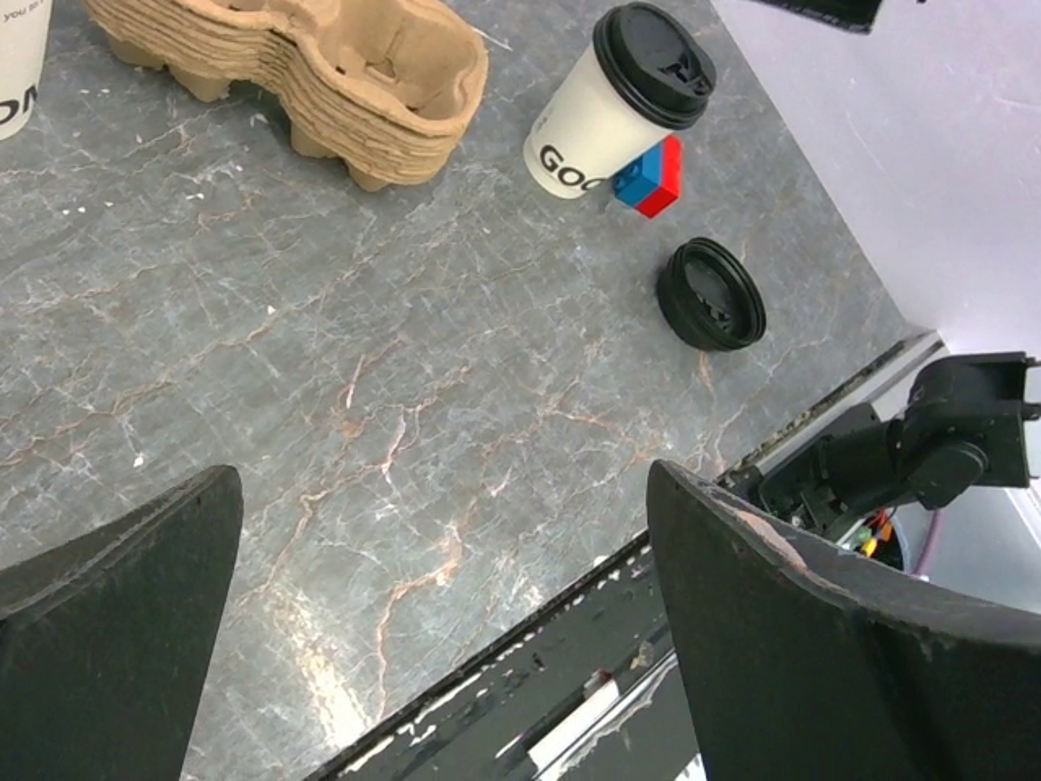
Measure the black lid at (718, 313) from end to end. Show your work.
Physical size ≈ 8.8 cm
Endpoints: (675, 252), (743, 347)
Size in pixels = √((743 - 675)² + (347 - 252)²) = 117 px
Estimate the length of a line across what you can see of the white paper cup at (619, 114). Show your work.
Physical size ≈ 7.0 cm
Endpoints: (573, 68), (650, 145)
Size in pixels = √((650 - 573)² + (145 - 68)²) = 109 px
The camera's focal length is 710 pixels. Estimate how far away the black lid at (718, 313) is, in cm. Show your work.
Distance = focal length · physical size / size in pixels = 710 · 8.8 / 117 = 53.4 cm
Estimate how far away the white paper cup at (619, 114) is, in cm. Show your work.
Distance = focal length · physical size / size in pixels = 710 · 7.0 / 109 = 45.6 cm
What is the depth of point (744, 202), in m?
0.652
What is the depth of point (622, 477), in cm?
46.1
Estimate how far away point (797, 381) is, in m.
0.594
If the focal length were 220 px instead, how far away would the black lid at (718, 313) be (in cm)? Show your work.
Distance = focal length · physical size / size in pixels = 220 · 8.8 / 117 = 16.5 cm
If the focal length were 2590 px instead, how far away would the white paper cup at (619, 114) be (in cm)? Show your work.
Distance = focal length · physical size / size in pixels = 2590 · 7.0 / 109 = 166.3 cm
